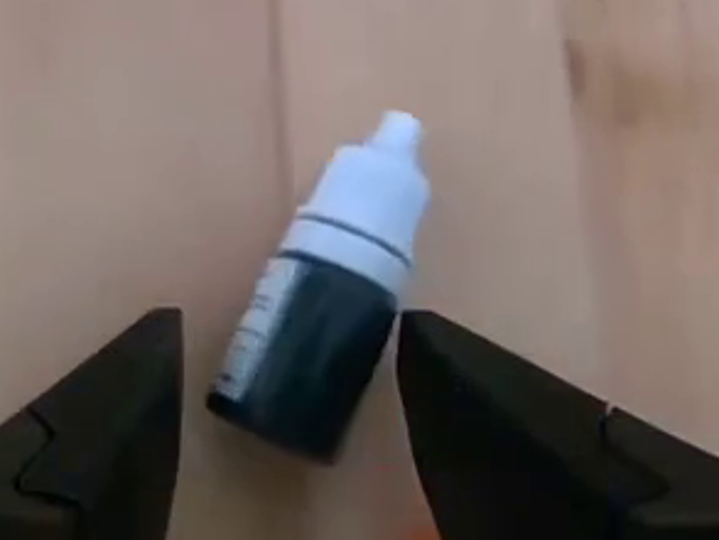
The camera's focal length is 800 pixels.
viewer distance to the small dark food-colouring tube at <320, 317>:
4.0 inches
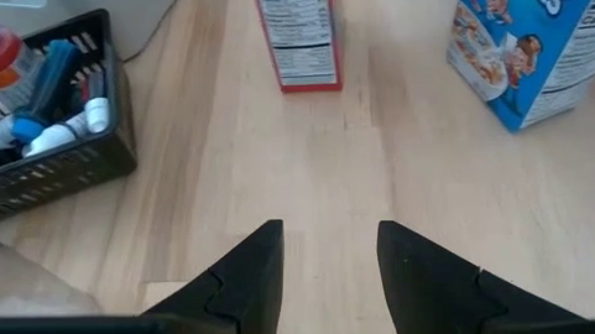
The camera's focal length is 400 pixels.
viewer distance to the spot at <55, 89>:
9.4 inches
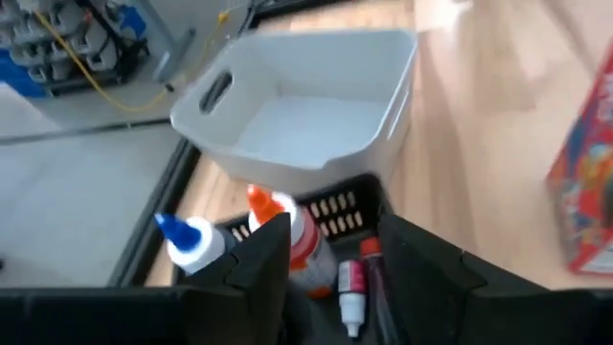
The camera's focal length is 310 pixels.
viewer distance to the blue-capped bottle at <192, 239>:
6.4 inches
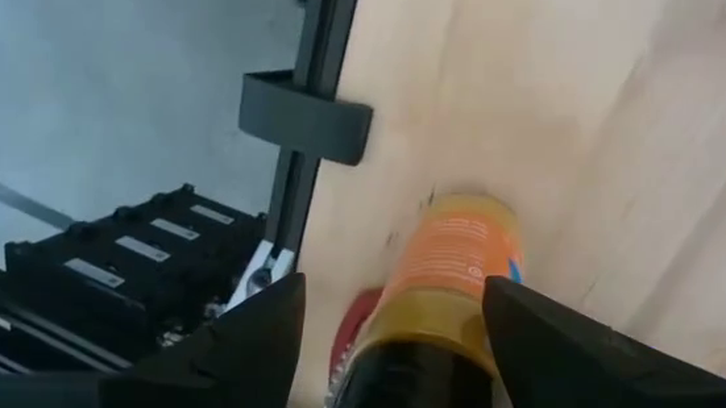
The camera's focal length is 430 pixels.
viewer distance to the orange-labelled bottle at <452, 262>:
5.0 inches
